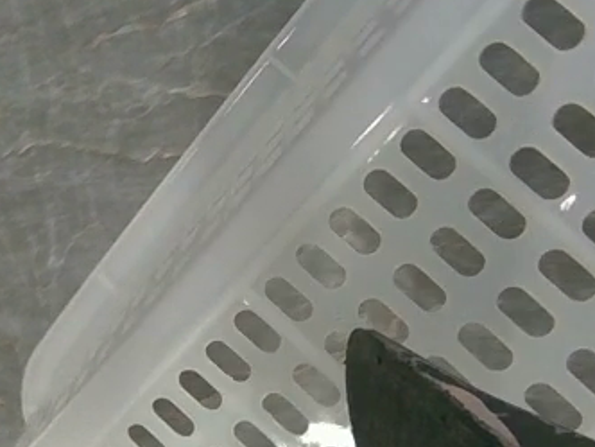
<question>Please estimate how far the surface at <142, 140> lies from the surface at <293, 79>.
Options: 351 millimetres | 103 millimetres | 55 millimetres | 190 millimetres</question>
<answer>55 millimetres</answer>
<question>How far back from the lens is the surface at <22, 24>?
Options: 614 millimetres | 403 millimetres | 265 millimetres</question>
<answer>265 millimetres</answer>
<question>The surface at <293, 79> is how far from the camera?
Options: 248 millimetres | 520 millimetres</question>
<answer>248 millimetres</answer>
